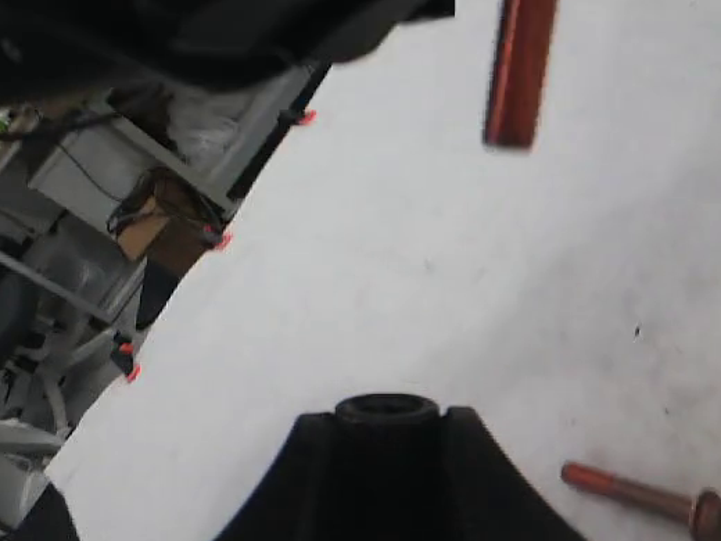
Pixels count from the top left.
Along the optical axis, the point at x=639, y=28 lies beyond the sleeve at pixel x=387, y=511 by 331mm.
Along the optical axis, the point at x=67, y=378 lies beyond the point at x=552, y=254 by 1969mm.
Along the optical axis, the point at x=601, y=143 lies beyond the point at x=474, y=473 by 308mm.
